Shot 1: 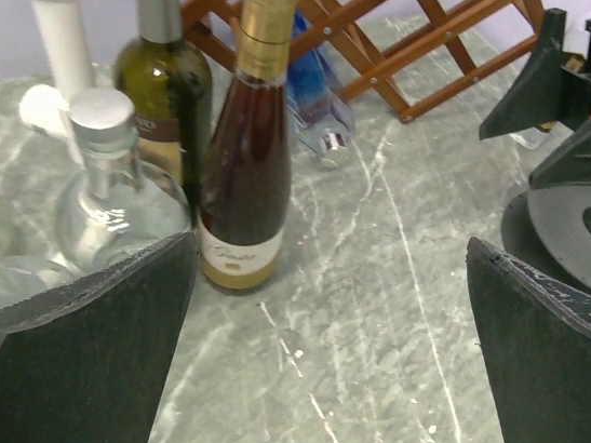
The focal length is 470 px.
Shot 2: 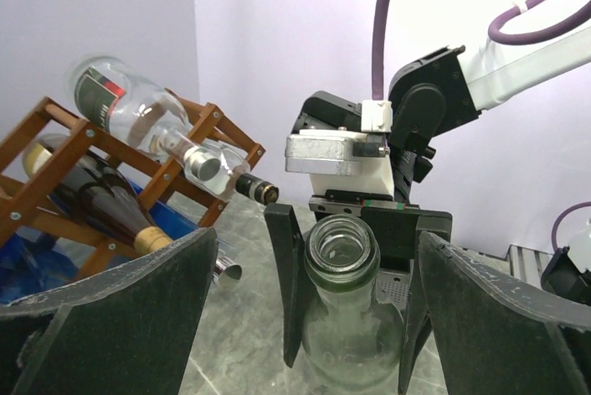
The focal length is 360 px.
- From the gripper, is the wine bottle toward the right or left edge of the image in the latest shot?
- Left
